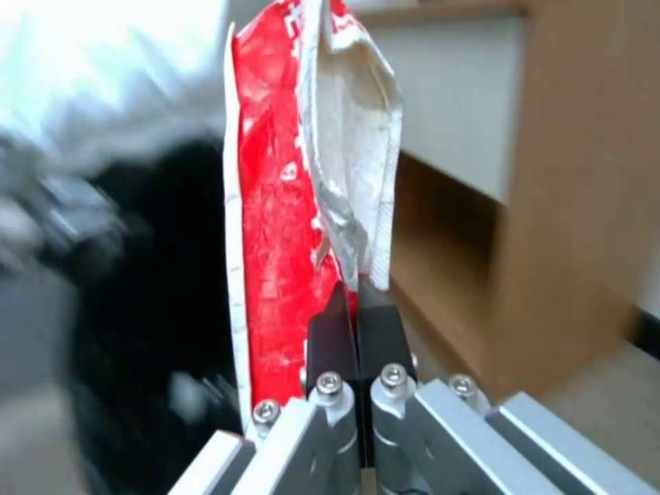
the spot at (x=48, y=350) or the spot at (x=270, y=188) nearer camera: The spot at (x=270, y=188)
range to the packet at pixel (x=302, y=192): 133 mm
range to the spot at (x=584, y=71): 332 mm
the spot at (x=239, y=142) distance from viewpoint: 143 mm
